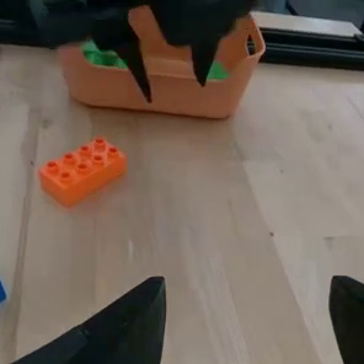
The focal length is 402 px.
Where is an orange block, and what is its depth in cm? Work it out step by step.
Pixel: (81, 170)
Endpoints: (47, 191), (119, 148)
Size in the image = sqrt((119 - 47)^2 + (191 - 148)^2) = 84 px
Actual size: about 6.8 cm
Depth = focal length * actual size / size in the image = 402 * 6.8 / 84 = 32.5 cm
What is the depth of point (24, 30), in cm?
46.0
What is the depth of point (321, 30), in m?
0.671
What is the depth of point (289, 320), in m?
0.277
